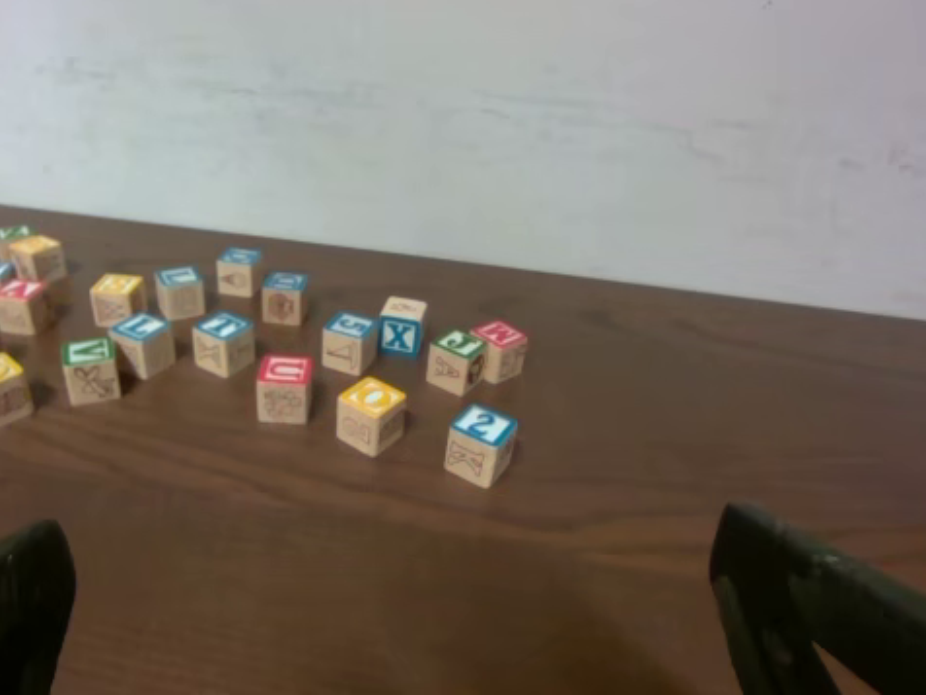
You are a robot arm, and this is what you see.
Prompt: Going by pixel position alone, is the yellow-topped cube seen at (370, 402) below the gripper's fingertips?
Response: no

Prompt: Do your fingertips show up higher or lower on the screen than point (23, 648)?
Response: higher

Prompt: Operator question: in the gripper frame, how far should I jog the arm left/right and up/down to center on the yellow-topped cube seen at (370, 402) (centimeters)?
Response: left 0.6 cm, then down 11.1 cm

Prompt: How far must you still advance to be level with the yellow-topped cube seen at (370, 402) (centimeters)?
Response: 24.4 cm

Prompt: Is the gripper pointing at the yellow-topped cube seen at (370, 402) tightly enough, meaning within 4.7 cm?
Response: no

